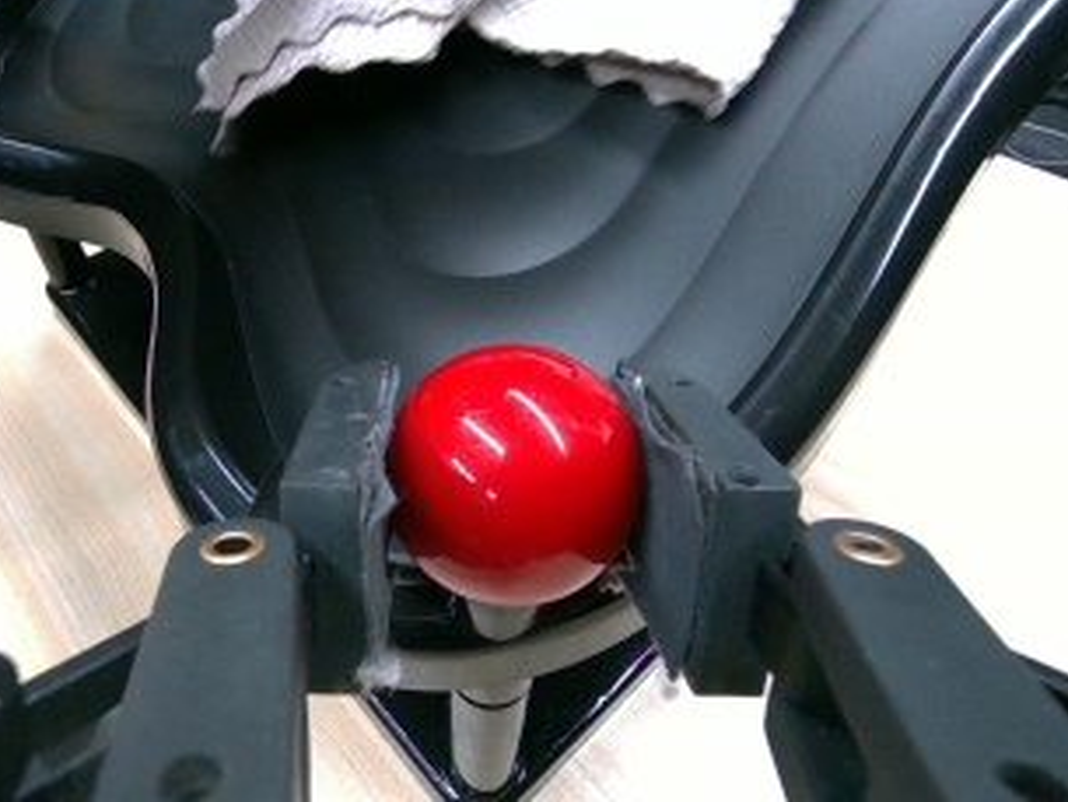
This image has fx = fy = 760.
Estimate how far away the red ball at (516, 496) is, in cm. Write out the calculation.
Physical size ≈ 3.0 cm
Edges: (516, 348), (516, 604)
Size in pixels = 604 - 348 = 256 px
Depth = focal length · physical size / size in pixels = 760 · 3.0 / 256 = 8.9 cm
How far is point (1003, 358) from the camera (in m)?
0.293
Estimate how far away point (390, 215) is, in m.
0.170
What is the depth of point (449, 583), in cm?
9.0
